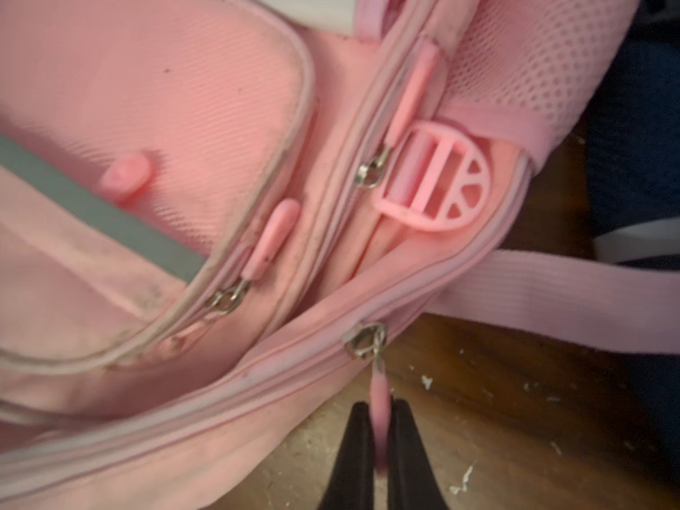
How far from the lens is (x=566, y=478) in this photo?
12.1 centimetres

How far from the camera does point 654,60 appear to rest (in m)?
0.101

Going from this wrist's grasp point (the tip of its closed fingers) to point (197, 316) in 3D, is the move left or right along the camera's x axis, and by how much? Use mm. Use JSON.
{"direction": "left", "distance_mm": 52}

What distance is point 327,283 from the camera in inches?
4.24

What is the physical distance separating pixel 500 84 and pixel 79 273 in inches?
5.93

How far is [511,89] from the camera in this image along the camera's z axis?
9.3cm

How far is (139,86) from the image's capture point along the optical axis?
0.380ft

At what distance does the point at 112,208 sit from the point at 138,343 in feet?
0.139

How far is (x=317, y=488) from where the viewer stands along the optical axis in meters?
0.152

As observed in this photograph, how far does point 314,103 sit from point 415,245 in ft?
0.190

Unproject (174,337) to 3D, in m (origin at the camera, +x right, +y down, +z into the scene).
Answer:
(-0.054, 0.025, 0.097)

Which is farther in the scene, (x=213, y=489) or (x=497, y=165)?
(x=213, y=489)

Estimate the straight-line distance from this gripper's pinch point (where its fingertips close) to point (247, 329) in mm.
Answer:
48

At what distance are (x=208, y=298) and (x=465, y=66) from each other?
115mm

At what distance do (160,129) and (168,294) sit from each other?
0.194 feet

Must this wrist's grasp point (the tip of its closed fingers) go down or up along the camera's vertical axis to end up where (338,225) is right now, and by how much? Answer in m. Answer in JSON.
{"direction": "up", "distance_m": 0.060}

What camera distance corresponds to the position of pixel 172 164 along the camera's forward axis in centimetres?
10.6

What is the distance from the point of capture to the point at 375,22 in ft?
0.314

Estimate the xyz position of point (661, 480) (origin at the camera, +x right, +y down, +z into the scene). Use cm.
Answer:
(13.5, 8.8, 11.2)

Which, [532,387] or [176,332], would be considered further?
[532,387]

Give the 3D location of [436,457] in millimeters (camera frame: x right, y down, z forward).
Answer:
(48, 93, 139)

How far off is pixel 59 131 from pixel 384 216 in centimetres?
13.4

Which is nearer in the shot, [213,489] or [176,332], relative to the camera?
[176,332]

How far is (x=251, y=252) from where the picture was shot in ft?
0.318

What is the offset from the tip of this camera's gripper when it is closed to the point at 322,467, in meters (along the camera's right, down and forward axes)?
(-0.015, 0.056, 0.059)
